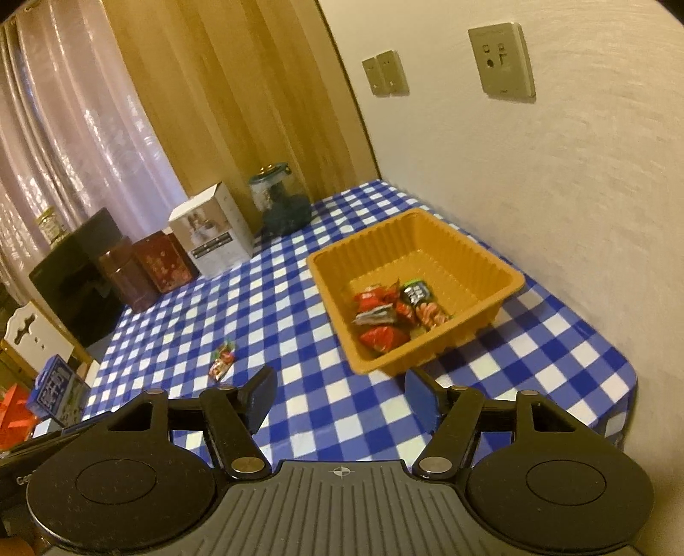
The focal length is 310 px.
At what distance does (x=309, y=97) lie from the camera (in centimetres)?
70.9

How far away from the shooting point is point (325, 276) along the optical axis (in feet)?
1.659

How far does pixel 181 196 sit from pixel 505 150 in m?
1.606

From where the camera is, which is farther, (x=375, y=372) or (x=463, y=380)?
(x=375, y=372)

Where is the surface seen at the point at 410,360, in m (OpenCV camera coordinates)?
(0.078, 0.071, 0.345)

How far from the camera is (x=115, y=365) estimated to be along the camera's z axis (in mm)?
599

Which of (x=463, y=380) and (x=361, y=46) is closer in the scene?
(x=463, y=380)

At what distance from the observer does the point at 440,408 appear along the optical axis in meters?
0.091

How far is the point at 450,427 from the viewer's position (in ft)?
0.235

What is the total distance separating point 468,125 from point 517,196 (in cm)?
12.4

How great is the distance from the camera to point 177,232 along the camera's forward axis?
67.3 centimetres

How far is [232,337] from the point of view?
21.26 inches

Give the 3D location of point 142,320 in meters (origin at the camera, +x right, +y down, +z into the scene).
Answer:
(-0.516, 0.063, 0.721)

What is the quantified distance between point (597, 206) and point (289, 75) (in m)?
0.741

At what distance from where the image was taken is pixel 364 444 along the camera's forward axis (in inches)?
12.20

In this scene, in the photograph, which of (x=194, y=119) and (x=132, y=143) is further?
(x=132, y=143)

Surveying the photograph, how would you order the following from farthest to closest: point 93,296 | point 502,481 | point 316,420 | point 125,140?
point 125,140 → point 93,296 → point 316,420 → point 502,481

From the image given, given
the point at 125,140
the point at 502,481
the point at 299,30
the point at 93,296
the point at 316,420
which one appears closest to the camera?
the point at 502,481

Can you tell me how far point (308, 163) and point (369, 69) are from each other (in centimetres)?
31.4

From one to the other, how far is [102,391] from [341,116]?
889mm

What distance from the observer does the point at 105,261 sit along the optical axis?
67.0 cm

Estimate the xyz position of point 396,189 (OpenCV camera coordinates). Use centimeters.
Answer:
(14.5, -27.3, 77.5)

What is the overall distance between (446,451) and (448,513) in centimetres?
1.9
